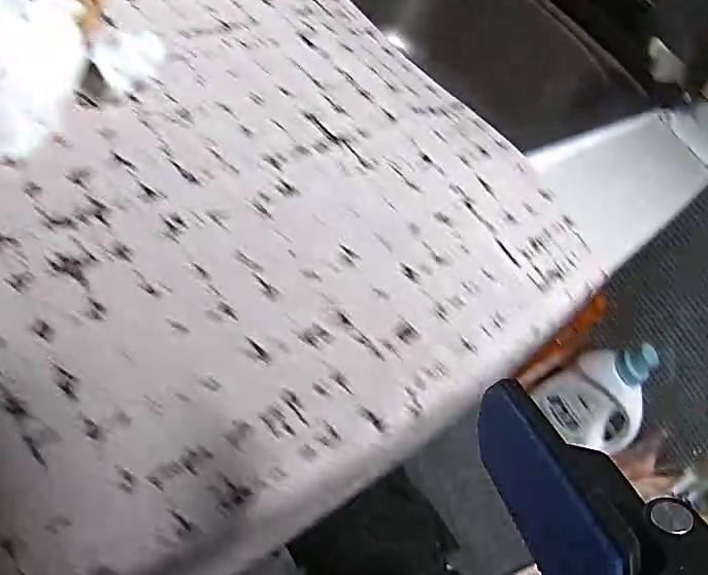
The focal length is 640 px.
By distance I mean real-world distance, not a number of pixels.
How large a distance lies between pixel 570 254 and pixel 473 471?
2.772ft

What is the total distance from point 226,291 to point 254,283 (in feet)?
0.041

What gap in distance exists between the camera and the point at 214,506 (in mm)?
187

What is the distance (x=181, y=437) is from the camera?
0.196m

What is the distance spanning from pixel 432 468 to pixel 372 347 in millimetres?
1000

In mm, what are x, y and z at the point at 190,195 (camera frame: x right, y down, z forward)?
(-68, -38, 255)

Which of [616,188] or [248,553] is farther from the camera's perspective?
[616,188]

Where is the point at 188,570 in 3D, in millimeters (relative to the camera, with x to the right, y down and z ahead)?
(-47, 89, 178)

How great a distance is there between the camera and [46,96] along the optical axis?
22.1 centimetres

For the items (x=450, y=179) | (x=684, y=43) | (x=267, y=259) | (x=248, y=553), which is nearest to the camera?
(x=248, y=553)

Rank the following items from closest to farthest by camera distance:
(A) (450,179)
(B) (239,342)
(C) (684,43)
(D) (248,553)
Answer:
(D) (248,553)
(B) (239,342)
(A) (450,179)
(C) (684,43)

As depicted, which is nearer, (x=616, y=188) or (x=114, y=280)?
(x=114, y=280)

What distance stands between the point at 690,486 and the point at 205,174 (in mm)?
922

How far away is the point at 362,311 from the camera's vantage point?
0.853 ft

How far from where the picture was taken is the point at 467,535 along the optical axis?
3.851 feet

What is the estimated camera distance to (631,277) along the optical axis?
92.7 centimetres

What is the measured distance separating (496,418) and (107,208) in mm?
181

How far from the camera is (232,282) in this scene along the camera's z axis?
0.240 m

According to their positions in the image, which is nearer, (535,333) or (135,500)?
(135,500)

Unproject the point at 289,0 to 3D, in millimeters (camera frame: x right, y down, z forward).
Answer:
(-37, -183, 376)

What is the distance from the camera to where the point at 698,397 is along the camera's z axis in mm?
898

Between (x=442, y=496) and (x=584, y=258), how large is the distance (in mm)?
934

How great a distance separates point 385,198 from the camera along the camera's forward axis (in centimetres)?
30.8
